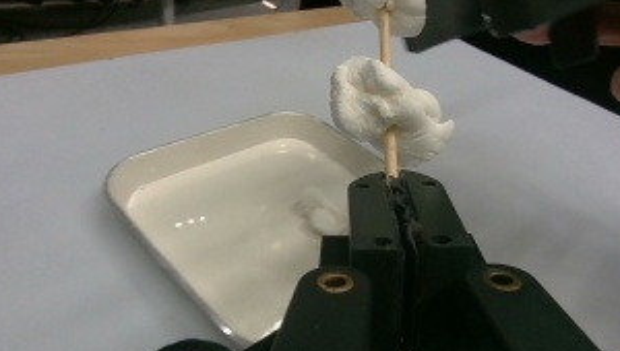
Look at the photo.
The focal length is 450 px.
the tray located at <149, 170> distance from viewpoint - 265 mm
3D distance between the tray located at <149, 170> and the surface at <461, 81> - 335 mm
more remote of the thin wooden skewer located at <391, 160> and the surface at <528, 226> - The surface at <528, 226>
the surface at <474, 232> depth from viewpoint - 276 mm
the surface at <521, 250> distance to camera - 268 mm
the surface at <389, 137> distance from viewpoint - 95 mm
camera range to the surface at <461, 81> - 465 mm
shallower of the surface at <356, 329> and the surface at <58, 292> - The surface at <356, 329>
